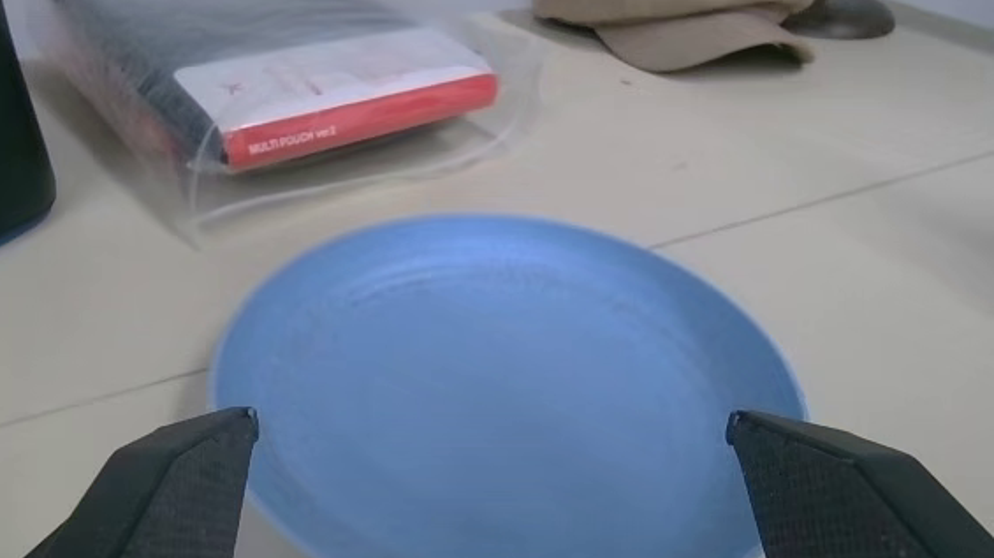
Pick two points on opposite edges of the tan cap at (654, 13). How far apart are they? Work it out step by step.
Physical size ~ 20.4 cm
Edge pixels: (535, 13), (790, 13)
Size in the image = 790 - 535 = 255 px
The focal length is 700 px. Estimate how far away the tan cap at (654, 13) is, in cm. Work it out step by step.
Depth = focal length * physical size / size in the image = 700 * 20.4 / 255 = 56.0 cm
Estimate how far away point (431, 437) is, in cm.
23.3
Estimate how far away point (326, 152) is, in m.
0.369
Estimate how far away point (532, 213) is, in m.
0.362
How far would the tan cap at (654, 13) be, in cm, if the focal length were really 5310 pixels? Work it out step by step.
Depth = focal length * physical size / size in the image = 5310 * 20.4 / 255 = 424.8 cm
